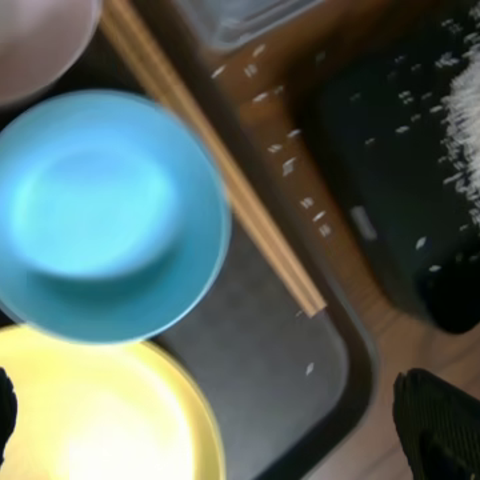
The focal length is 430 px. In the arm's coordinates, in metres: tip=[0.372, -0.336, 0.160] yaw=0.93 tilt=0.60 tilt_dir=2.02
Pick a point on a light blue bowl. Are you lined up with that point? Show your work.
Light blue bowl: at (98, 212)
Spot straight below the gripper: (121, 324)
Gap right in the picture ≈ -0.011 m
Gap up in the picture ≈ 0.059 m
Picture right, in the arm's axes = (cos(yaw), sin(yaw)) = (cos(0.93), sin(0.93)) = (0.598, 0.802)
Picture up, in the arm's axes = (-sin(yaw), cos(yaw)) = (-0.802, 0.598)
Move = gap right · picture right + gap up · picture up = -0.011 · (0.598, 0.802) + 0.059 · (-0.802, 0.598) = (-0.054, 0.026) m
Target = tip + move = (0.372, -0.336) + (-0.054, 0.026) = (0.318, -0.310) m
Distance to move = √((-0.054)² + 0.026²) = 0.060 m
Lined up (within 0.02 m)? 0.060 ≥ 0.02, so no
